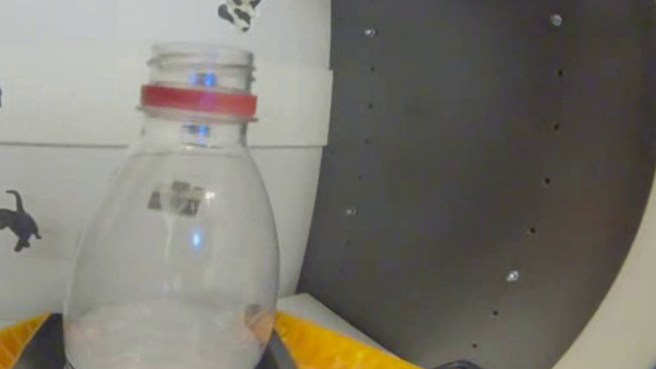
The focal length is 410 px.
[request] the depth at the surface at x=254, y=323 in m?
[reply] About 0.107 meters from the camera.
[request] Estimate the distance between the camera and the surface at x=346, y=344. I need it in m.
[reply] The surface at x=346, y=344 sits about 0.134 meters away.
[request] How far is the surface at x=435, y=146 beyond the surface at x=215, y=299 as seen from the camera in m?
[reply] Looks like 0.189 meters.
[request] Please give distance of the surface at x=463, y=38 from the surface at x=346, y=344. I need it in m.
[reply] About 0.220 meters.
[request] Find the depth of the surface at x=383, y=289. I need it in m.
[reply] The depth is 0.329 meters.
